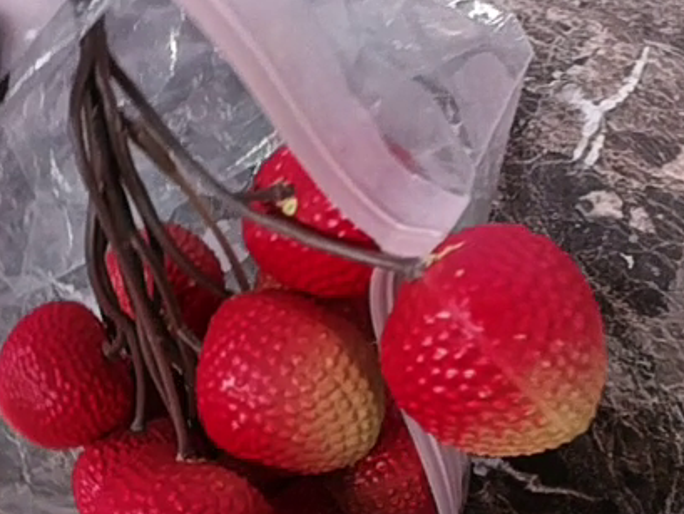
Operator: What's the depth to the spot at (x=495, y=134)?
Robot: 21 cm
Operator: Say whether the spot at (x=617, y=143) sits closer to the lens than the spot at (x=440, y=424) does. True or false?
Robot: False
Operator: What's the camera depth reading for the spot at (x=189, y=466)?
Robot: 10 cm
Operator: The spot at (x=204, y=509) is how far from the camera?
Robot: 9 cm
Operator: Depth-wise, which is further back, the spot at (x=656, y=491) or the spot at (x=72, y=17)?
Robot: The spot at (x=656, y=491)
